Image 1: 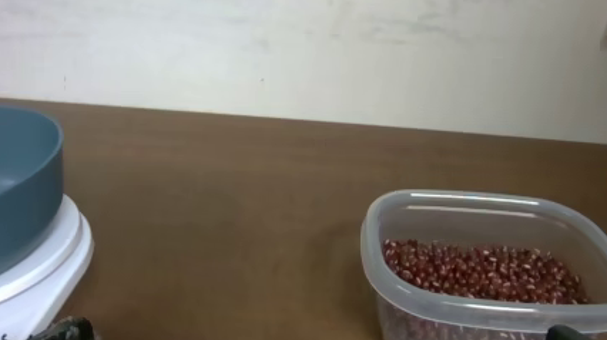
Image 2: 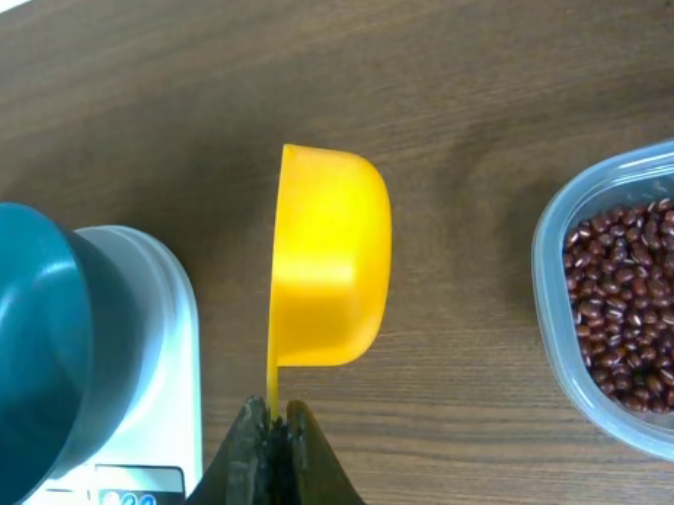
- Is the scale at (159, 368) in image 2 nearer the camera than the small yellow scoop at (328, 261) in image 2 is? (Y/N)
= N.
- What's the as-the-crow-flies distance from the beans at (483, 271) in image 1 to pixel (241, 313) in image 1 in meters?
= 0.170
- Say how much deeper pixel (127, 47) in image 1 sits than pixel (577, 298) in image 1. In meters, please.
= 0.323
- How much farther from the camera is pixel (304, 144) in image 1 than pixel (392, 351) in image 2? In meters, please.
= 0.285
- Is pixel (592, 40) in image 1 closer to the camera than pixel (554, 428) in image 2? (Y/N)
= N.
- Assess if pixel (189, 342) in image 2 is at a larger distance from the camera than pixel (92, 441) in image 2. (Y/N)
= Y.
